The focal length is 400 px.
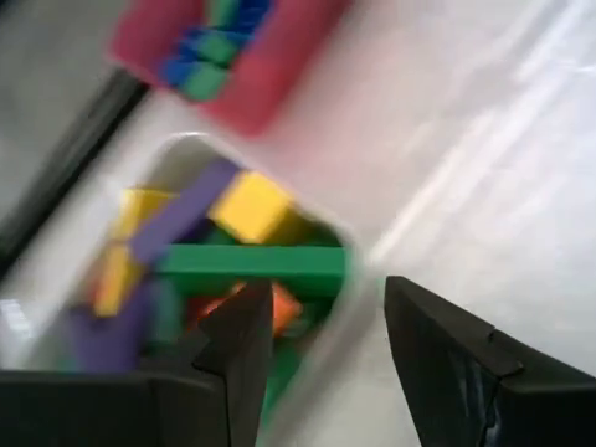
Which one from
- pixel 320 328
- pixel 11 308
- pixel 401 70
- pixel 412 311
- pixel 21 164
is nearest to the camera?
pixel 412 311

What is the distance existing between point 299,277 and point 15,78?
233.9 cm

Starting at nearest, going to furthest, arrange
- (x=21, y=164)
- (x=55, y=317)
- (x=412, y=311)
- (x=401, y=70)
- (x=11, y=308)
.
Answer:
(x=412, y=311)
(x=55, y=317)
(x=401, y=70)
(x=11, y=308)
(x=21, y=164)

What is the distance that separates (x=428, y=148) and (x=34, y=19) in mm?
2432

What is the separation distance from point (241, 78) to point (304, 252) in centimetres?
12.5

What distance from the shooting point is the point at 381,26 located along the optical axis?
0.295 metres

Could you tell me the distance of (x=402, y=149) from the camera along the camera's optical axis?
267 mm

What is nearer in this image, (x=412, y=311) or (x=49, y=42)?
(x=412, y=311)

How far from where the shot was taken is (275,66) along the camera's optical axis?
0.270 m

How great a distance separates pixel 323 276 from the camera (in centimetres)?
18.6

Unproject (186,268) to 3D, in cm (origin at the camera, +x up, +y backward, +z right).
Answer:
(-2.1, -18.4, -5.2)

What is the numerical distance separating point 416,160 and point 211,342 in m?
0.223

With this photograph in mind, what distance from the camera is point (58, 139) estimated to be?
1685 millimetres

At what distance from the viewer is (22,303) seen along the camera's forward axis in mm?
357

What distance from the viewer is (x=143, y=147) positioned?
1.151 feet

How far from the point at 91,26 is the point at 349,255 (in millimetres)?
2080

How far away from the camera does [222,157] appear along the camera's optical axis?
0.745 feet

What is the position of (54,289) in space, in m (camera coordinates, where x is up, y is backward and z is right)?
(-0.060, -0.348, -0.219)

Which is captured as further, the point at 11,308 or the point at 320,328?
the point at 11,308

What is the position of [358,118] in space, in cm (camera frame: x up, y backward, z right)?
(7.3, -28.4, 4.2)

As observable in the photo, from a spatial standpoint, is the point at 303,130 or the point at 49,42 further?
the point at 49,42

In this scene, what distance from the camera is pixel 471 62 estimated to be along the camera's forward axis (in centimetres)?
26.5

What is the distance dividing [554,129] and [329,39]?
16.6 cm
